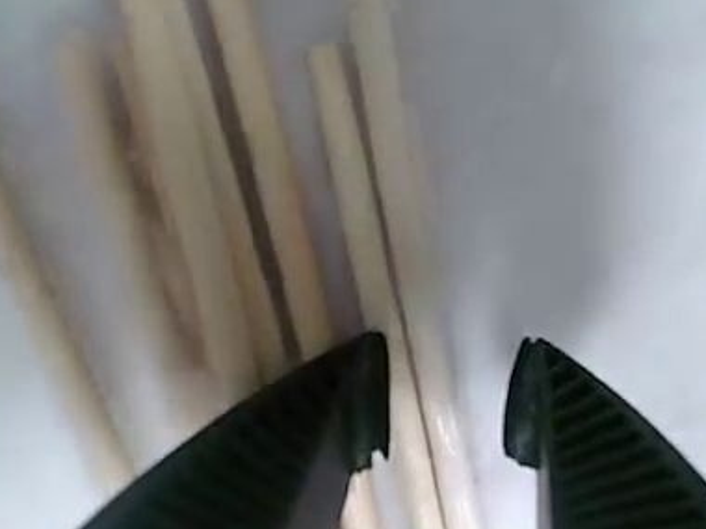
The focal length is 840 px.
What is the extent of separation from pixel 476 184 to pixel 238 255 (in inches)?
1.50

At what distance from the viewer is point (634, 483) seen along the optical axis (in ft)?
0.311

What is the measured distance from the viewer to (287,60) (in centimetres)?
12.1

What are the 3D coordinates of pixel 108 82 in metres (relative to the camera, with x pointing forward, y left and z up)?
(0.119, 0.034, 0.025)

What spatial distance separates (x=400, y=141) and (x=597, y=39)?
0.034 m

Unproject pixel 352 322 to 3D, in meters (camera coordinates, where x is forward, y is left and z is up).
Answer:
(0.135, 0.000, -0.009)

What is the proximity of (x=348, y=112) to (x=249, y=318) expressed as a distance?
35 mm

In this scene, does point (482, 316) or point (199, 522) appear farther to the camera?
point (482, 316)

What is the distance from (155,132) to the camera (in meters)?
0.121

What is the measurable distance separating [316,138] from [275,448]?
46mm

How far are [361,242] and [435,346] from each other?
0.069 ft

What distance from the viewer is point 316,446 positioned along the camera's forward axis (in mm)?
106

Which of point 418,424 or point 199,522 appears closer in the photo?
point 199,522

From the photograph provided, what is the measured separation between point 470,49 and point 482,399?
5.7 centimetres

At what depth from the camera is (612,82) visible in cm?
12.5

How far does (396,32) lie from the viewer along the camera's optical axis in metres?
0.121

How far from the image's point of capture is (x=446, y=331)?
134 millimetres

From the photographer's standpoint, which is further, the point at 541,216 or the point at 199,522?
the point at 541,216

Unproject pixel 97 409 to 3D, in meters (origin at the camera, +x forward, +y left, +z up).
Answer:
(0.132, 0.039, -0.022)

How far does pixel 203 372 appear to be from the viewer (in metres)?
0.133

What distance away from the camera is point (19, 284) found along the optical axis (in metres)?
0.126
